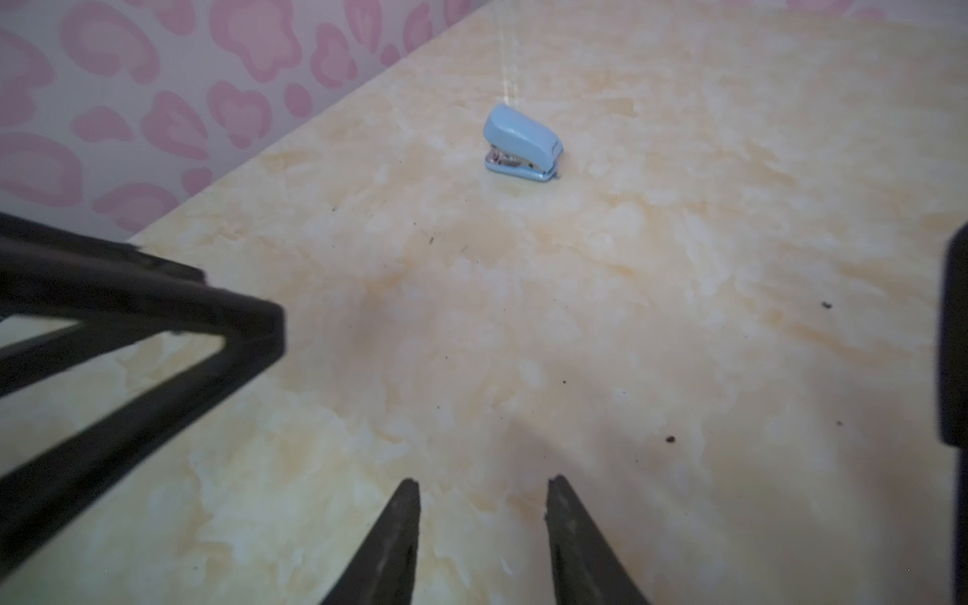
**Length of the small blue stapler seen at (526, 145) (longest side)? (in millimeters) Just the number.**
58

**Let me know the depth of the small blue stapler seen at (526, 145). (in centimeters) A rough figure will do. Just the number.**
24

